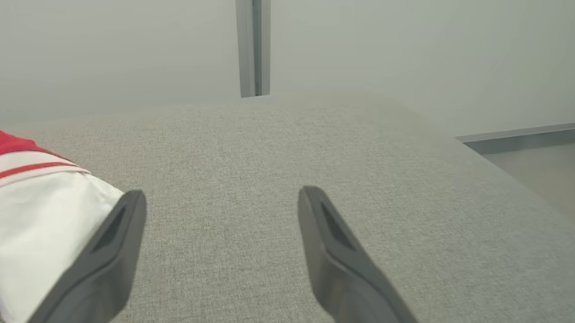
The camera is separated from pixel column 38, row 138 by 37.7 centimetres.
In this image, the depth of pixel column 215, row 138 is roughly 38.8 centimetres.
The camera is separated from pixel column 224, row 144 by 37.6 centimetres.
Relative to the camera, pixel column 455, row 22 sits at a depth of 87.7 centimetres.
From pixel column 504, row 65 to pixel column 543, row 295 it is 85.4 centimetres.
